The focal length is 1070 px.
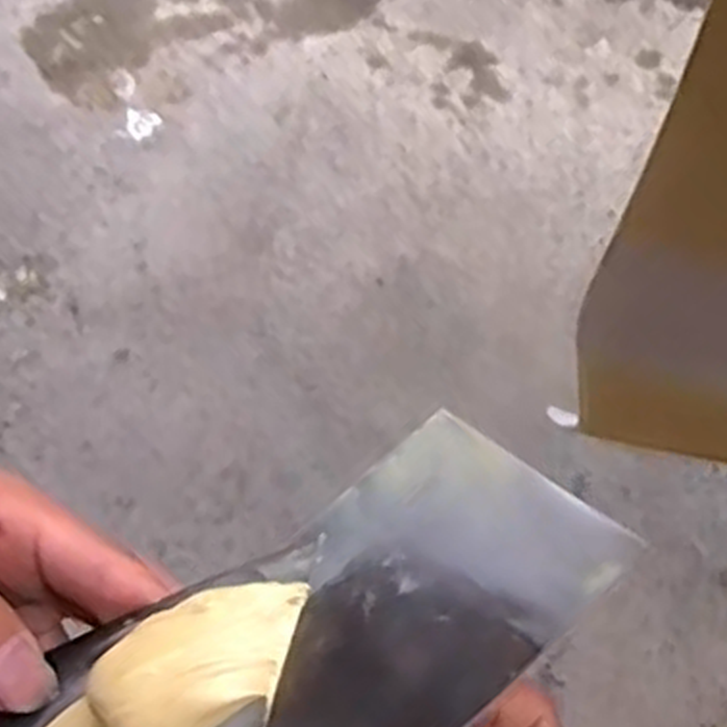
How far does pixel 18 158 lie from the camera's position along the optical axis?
41.77 inches

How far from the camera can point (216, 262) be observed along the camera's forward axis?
990mm

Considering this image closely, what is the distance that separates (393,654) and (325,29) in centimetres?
92.6

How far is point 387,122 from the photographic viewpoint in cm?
104.5

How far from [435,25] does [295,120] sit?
0.571 feet

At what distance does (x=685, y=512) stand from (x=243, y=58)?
0.61m

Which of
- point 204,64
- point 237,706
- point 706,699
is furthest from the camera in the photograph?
point 204,64

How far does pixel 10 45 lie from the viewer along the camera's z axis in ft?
3.70

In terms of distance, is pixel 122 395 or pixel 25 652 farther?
pixel 122 395

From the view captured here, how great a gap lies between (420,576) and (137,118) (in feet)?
2.81

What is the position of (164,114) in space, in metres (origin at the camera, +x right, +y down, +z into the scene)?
(-0.187, -0.233, 1.073)

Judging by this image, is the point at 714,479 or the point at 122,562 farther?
the point at 714,479

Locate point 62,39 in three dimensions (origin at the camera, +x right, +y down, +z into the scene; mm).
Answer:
(-293, -314, 1125)

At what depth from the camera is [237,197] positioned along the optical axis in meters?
1.02

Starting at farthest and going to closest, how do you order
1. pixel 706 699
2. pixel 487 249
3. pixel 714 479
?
pixel 487 249
pixel 714 479
pixel 706 699

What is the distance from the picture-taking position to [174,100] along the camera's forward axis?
108.4cm

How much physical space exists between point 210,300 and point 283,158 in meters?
0.17

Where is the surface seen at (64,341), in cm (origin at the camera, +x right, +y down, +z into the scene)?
(-25.9, -1.6, 96.5)

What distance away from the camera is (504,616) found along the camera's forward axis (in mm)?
279

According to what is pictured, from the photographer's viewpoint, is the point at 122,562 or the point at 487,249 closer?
the point at 122,562

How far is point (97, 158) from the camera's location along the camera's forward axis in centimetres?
104.8

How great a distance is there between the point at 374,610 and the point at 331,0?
36.88 inches

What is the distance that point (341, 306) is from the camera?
94.8 cm
